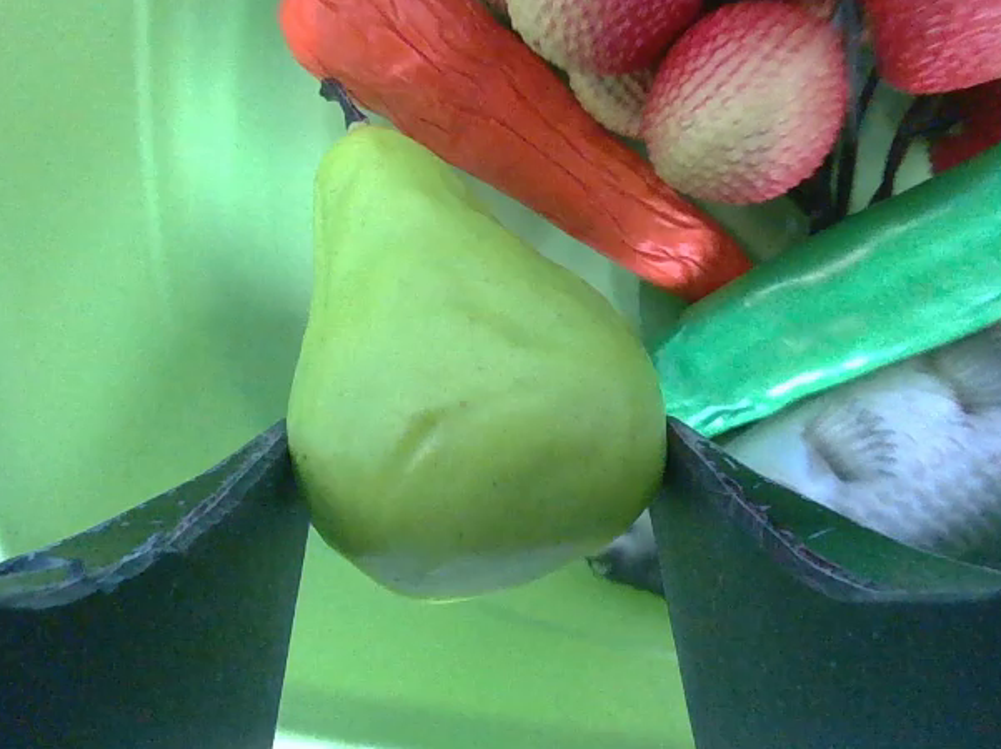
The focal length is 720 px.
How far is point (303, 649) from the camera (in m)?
0.168
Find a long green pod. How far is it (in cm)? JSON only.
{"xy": [940, 258], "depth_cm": 14.5}
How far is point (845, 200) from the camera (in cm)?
17.5
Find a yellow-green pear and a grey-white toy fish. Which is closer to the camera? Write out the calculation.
Yellow-green pear: pixel (473, 383), depth ≈ 10.4 cm
Grey-white toy fish: pixel (973, 433), depth ≈ 16.2 cm
Comparison: 10.4 < 16.2
Closer: yellow-green pear
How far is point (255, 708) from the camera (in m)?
0.104
